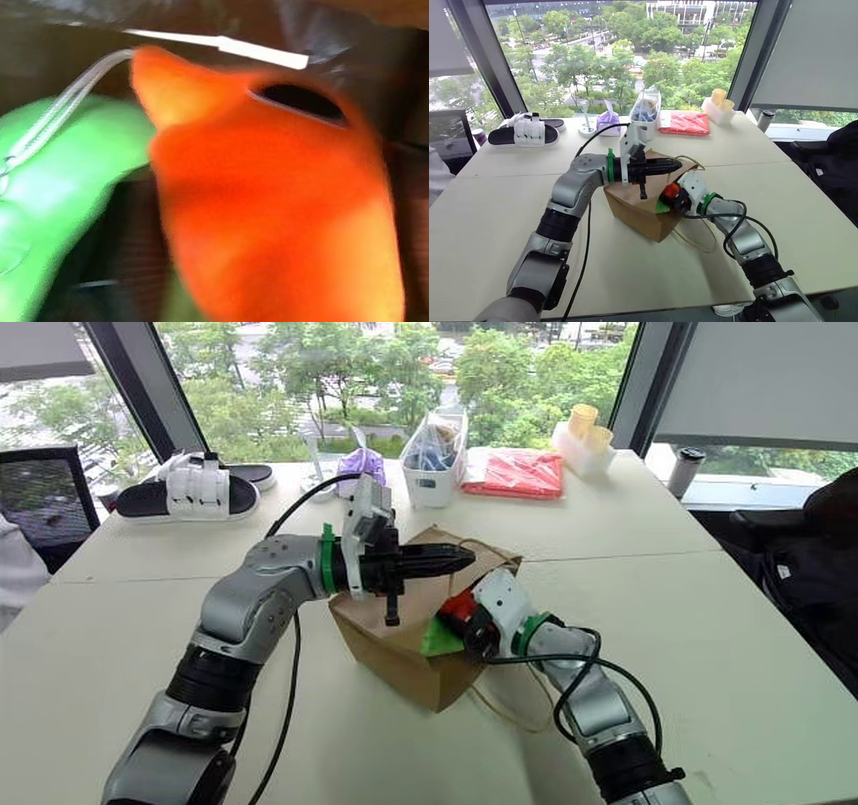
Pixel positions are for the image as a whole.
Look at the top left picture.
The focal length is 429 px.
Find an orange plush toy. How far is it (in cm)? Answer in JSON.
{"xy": [277, 222], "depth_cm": 8.1}
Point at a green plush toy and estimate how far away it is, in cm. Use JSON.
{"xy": [51, 190], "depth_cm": 10.4}
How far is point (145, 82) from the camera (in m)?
0.100
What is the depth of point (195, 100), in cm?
9.5
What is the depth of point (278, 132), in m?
0.093
